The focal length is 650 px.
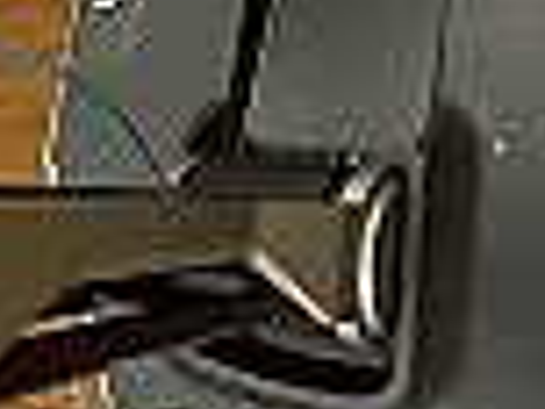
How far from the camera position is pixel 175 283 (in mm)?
389

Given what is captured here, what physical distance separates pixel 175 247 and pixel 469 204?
23.8 centimetres

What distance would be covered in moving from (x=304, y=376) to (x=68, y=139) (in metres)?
0.36

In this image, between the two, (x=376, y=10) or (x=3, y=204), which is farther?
(x=376, y=10)

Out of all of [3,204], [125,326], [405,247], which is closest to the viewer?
[3,204]

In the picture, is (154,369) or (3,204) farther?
(154,369)

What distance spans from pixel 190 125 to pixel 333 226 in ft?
0.83

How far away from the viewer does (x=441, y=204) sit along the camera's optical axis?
457mm

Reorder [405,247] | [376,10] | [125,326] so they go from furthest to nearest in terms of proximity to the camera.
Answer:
[376,10]
[405,247]
[125,326]

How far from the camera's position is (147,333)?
32.4 centimetres

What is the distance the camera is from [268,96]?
23.44 inches

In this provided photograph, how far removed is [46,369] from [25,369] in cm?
1.2

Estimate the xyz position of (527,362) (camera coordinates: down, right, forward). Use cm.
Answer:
(10.3, 16.7, 42.8)

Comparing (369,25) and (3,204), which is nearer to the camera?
(3,204)

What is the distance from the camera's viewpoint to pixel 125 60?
25.67 inches

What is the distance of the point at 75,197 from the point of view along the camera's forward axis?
25.3cm

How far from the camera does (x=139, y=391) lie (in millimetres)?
592

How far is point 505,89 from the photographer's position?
0.45 m

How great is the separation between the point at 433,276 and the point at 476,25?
0.608 feet

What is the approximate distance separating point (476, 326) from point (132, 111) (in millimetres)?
379

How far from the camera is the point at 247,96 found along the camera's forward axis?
23.45 inches

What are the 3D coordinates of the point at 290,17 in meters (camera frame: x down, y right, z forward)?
(-0.176, 0.017, 0.599)

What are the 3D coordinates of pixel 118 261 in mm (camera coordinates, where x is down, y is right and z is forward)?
(22, -61, 261)
